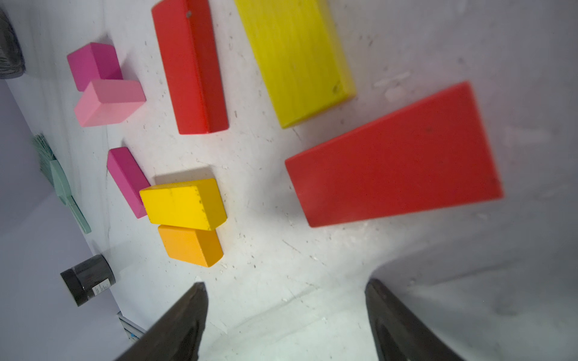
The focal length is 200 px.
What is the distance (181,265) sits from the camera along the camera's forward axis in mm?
211

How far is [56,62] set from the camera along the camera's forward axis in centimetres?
24.1

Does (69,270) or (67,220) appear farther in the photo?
(67,220)

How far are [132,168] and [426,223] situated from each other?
231mm

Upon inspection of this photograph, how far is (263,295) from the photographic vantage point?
147mm

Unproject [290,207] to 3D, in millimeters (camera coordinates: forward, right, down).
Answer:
(110, 3, 15)

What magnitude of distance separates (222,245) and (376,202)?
0.412 ft

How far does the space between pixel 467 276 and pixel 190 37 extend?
14.8 cm

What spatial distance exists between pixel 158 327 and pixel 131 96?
148 millimetres

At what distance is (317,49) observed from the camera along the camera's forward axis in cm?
6.6

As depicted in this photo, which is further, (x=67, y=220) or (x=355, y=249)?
(x=67, y=220)

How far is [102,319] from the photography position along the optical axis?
0.527 meters

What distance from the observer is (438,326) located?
0.280ft

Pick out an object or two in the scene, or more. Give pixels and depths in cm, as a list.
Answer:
- askew red block (397, 156): 6.2 cm
- dark jar (87, 278): 38.8 cm

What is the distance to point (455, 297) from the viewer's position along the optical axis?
7.9cm

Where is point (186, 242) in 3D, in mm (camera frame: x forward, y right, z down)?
(154, -75, 47)

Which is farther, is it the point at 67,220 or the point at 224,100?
the point at 67,220

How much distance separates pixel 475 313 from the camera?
0.077 meters
